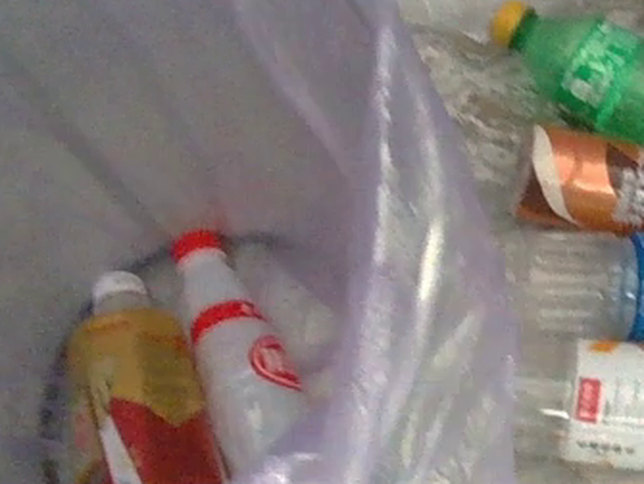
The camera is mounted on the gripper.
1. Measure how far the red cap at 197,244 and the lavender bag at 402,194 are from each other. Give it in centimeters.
Approximately 32.4 centimetres.
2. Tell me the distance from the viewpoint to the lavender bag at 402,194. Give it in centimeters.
It's 16.7 centimetres away.
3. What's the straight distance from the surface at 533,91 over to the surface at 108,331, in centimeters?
31.4 centimetres
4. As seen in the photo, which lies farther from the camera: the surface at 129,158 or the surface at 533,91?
The surface at 533,91 is farther.
